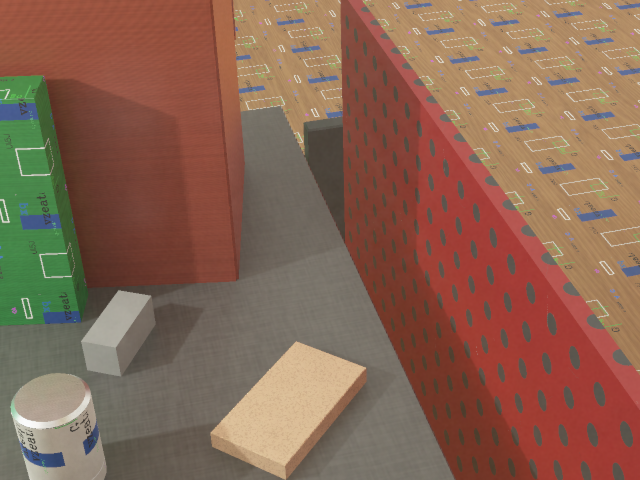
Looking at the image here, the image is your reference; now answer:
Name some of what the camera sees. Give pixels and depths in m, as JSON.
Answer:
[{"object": "can", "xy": [58, 429], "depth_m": 0.951}, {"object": "box", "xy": [289, 409], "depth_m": 1.077}]

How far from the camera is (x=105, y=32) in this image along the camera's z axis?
43.32 inches

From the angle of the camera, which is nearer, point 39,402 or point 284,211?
point 39,402

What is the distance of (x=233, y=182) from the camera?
1.281m

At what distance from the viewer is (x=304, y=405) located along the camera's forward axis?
108.1 centimetres

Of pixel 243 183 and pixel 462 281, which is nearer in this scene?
pixel 462 281

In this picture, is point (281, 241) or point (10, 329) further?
point (281, 241)

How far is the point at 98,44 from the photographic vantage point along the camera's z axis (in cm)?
110.8

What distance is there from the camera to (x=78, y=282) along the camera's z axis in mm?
1231

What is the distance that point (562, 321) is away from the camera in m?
0.965

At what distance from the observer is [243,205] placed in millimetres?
1437

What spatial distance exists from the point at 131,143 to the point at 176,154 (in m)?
0.052

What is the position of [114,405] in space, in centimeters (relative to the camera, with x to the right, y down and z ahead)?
(-22.2, 17.9, 112.0)

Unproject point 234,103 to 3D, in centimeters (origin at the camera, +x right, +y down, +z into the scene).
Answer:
(-11.2, -17.9, 136.2)

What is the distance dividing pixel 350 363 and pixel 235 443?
165 mm

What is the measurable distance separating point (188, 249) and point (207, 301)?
67 mm

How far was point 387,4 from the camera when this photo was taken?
415.6cm

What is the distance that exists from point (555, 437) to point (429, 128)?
422mm
